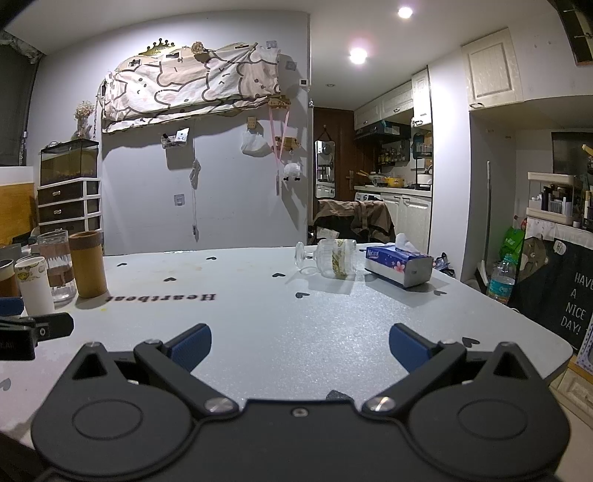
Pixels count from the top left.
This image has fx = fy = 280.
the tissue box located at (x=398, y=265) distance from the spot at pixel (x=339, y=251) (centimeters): 12.1
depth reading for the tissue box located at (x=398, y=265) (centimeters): 49.4
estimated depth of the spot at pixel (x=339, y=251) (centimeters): 54.4
